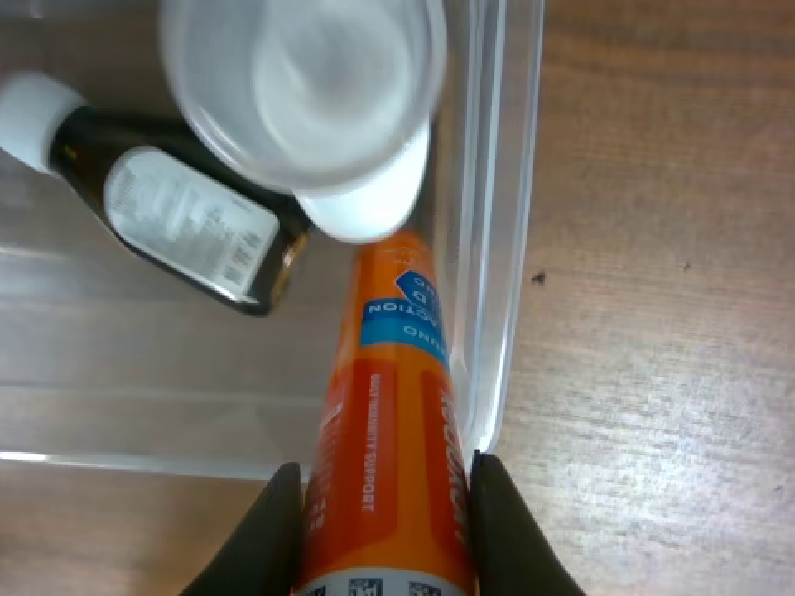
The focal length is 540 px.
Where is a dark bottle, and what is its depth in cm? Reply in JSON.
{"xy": [212, 225], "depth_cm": 17.9}
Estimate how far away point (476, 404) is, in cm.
23.1
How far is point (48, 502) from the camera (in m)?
0.279
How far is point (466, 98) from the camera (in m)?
0.192
